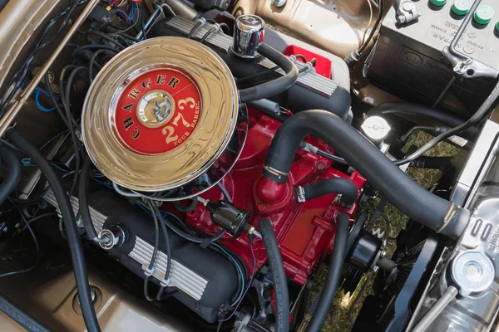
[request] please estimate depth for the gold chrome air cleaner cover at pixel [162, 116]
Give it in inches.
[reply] about 48.2 in
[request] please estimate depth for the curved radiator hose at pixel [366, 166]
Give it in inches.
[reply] about 44.1 in
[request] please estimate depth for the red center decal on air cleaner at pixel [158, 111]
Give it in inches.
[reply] about 48.1 in
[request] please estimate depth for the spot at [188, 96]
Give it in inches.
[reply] about 48.2 in
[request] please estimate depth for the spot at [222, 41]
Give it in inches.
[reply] about 57.4 in
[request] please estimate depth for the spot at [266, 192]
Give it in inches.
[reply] about 51.1 in
